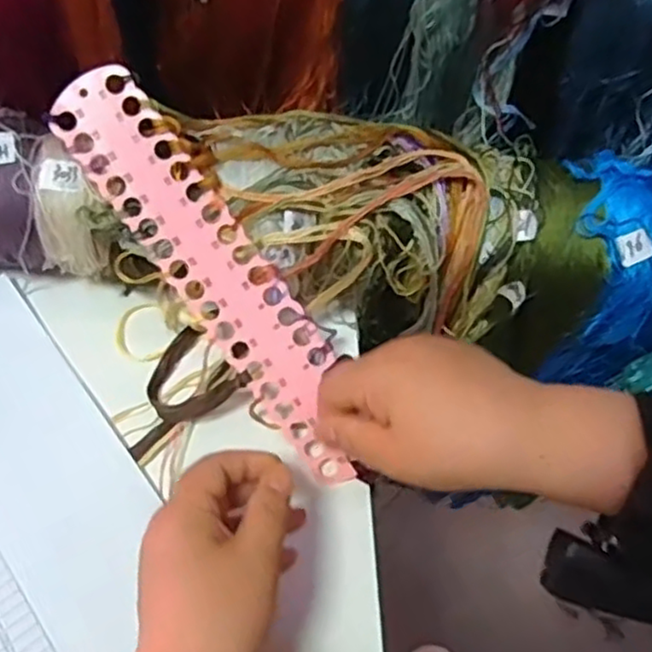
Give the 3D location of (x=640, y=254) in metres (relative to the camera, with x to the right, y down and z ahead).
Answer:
(0.195, -0.044, 0.424)

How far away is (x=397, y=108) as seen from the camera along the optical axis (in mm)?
547

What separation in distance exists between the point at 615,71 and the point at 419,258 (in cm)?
23.4

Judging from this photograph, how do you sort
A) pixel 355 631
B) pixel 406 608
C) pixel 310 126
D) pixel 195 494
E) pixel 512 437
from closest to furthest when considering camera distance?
pixel 512 437 < pixel 195 494 < pixel 355 631 < pixel 310 126 < pixel 406 608

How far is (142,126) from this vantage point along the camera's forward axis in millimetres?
416

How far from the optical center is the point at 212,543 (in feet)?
1.071

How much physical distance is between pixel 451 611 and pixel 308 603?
0.927 meters

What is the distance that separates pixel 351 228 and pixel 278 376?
10.4 cm

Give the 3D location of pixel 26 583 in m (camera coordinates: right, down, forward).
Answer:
(-0.178, 0.153, 0.408)

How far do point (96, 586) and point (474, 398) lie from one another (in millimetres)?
271

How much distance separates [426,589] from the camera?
1249 mm

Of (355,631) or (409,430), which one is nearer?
(409,430)

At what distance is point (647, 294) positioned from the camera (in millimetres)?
439

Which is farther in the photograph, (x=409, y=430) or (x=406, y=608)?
(x=406, y=608)

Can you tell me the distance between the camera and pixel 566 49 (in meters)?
0.497

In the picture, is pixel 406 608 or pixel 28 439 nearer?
pixel 28 439

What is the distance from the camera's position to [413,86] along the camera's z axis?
532 millimetres

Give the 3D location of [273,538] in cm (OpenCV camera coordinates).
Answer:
(-2.6, 10.5, 33.9)

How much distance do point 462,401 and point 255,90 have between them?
0.338 m

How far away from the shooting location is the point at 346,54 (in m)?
0.509

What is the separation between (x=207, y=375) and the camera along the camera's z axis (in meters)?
0.447

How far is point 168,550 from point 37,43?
407 millimetres

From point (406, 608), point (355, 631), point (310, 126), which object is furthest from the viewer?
point (406, 608)
